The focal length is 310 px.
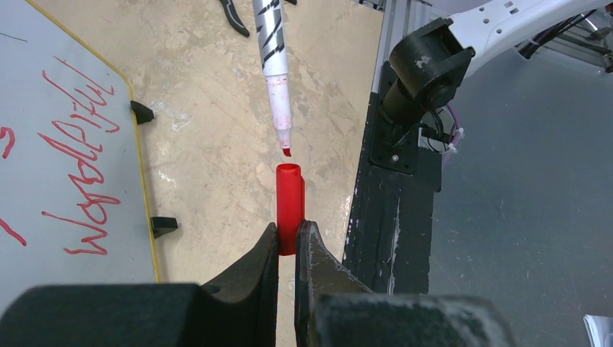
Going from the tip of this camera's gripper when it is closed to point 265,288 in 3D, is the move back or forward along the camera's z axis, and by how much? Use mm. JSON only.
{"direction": "back", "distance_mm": 75}

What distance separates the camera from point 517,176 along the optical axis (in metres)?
0.484

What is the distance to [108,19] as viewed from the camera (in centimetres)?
44.4

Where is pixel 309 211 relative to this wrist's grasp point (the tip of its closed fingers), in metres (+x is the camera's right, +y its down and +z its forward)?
(0.005, 0.020, 0.244)

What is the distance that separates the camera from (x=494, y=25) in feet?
1.133

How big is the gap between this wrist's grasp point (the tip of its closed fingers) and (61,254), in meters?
0.183

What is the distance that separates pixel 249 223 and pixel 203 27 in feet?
1.041

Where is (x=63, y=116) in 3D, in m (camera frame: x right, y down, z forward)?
(-0.211, -0.050, 0.261)

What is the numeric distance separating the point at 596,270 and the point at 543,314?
0.419 feet

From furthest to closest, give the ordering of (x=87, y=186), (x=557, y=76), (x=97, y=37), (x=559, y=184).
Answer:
(x=557, y=76) → (x=559, y=184) → (x=97, y=37) → (x=87, y=186)

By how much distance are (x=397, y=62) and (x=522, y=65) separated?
1.285 feet

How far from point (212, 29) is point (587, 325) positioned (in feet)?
2.202

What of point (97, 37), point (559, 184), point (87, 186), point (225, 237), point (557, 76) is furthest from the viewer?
point (557, 76)

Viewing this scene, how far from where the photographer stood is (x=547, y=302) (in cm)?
40.8

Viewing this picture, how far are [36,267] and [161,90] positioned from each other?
11.11 inches

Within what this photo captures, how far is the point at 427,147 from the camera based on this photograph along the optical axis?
1.531 ft

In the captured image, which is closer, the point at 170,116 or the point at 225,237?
the point at 225,237

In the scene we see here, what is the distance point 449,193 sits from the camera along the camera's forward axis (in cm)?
44.3

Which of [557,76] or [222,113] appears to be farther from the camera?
[557,76]

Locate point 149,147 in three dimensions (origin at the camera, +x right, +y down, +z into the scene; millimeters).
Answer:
(-199, -35, 381)

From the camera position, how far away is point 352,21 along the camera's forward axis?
555 millimetres

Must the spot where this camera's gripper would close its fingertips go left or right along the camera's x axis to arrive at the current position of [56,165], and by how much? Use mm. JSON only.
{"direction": "left", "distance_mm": 189}

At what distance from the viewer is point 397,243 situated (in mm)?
394

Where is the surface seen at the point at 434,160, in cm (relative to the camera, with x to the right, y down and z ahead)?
(18.2, -2.3, 45.9)

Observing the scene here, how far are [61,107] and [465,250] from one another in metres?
0.471

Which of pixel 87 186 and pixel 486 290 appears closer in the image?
pixel 87 186

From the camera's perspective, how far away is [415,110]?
0.421 meters
